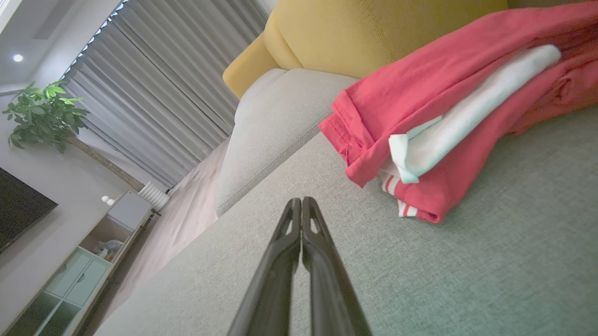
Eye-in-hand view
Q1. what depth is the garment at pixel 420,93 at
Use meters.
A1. Somewhere near 0.173 meters.

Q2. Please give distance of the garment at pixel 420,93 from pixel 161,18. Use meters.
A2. 3.812 meters or so.

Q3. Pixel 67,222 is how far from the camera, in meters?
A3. Somewhere near 2.245 meters.

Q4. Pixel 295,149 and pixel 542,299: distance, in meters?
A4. ~0.516 meters

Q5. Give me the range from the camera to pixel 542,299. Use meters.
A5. Looks like 0.103 meters.

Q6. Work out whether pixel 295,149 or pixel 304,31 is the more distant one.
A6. It's pixel 304,31.

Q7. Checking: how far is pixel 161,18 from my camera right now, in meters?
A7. It's roughly 2.813 meters from the lens.

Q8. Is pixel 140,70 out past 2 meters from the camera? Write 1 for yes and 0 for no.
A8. 1

